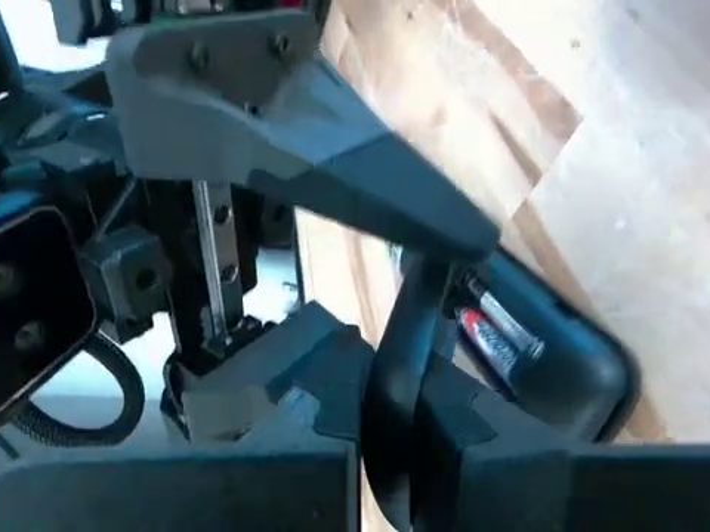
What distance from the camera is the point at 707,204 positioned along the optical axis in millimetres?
112

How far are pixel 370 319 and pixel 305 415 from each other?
0.22 meters

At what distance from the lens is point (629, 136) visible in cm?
13.4

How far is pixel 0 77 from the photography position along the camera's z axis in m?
0.17

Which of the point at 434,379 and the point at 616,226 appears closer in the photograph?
the point at 434,379

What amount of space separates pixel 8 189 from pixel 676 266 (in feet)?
0.54

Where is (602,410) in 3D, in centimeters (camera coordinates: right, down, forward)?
(5.9, 3.5, 11.7)

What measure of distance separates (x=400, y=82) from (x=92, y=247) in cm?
21.5

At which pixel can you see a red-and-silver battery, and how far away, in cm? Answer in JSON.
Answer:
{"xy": [502, 340], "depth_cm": 14.8}

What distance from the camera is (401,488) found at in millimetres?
79

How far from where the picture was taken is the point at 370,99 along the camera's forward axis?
0.33m

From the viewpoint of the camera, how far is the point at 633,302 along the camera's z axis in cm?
12.6

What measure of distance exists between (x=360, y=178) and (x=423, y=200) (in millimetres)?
13

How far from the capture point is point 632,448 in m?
0.04

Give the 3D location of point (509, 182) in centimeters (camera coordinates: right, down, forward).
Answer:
(5.7, -3.1, 18.1)

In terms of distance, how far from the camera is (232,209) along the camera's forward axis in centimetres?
14.5

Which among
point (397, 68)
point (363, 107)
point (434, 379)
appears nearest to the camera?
point (434, 379)

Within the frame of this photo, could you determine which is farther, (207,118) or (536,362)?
(536,362)
